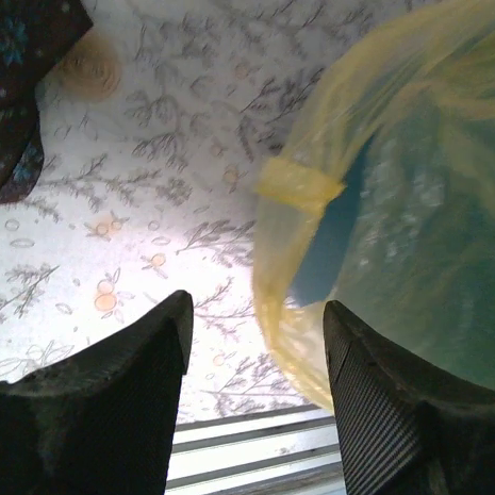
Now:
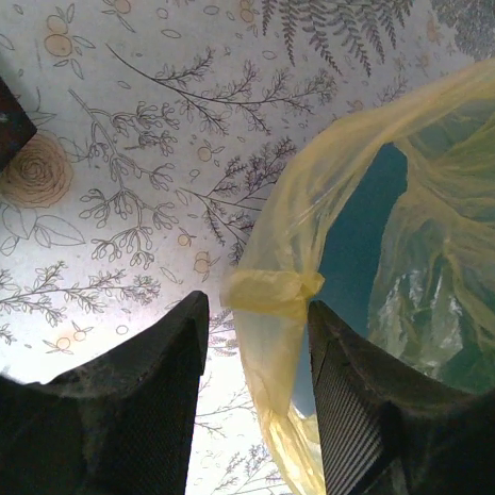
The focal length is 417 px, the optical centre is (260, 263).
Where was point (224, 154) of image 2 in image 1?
[260, 74]
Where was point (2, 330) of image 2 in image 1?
[51, 208]
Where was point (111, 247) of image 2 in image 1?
[150, 147]
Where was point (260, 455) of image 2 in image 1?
[268, 363]
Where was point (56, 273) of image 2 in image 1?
[101, 164]
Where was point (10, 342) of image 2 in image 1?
[56, 220]
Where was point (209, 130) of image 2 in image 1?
[248, 49]
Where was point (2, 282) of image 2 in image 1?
[54, 165]
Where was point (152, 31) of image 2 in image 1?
out of view
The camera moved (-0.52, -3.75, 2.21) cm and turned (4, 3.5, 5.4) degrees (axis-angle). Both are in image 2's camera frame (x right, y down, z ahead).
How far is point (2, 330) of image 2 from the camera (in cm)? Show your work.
Same point in image 1: (51, 208)
Lens distortion: small
Without the rotation = (51, 208) rotated by (-4, -3.5, -5.4) degrees = (16, 258)
Disparity in y = 258 - 330 = -72 px
Pixels from centre = 258 - 263 = -5 px
Depth = (focal length * move down - pixels from centre * move ahead) / disparity = (417 * (-3.75) - (-5) * 2.21) / (-72) = (-1563.75 - (-11.05)) / (-72) = -1552.7 / (-72) = 21.6 cm
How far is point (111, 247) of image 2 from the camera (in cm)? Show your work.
Same point in image 1: (150, 147)
Lens distortion: small
Without the rotation = (150, 147) rotated by (-4, -3.5, -5.4) degrees = (115, 188)
Disparity in y = 188 - 247 = -59 px
Pixels from centre = 188 - 263 = -75 px
Depth = (focal length * move down - pixels from centre * move ahead) / disparity = (417 * (-3.75) - (-75) * 2.21) / (-59) = (-1563.75 - (-165.75)) / (-59) = -1398 / (-59) = 23.7 cm
